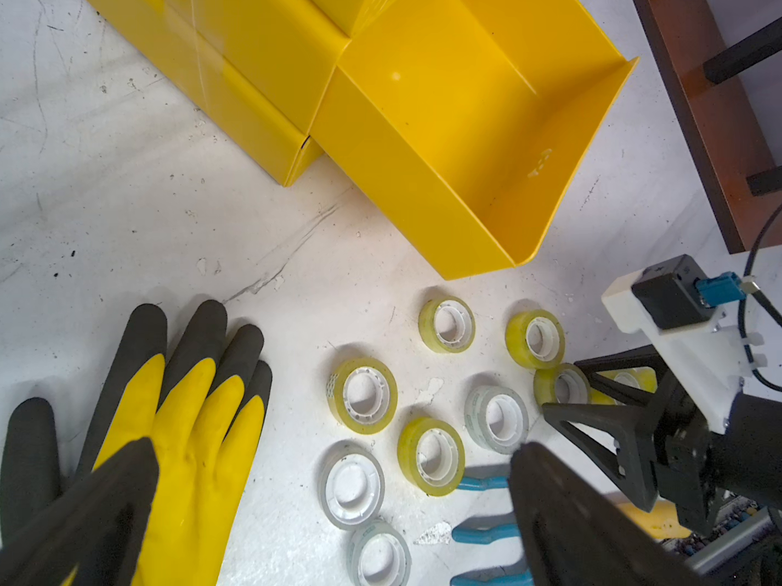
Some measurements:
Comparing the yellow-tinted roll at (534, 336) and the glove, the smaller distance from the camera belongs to the glove.
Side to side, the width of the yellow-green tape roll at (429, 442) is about 0.050 meters.
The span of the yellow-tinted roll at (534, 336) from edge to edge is 0.054 meters.
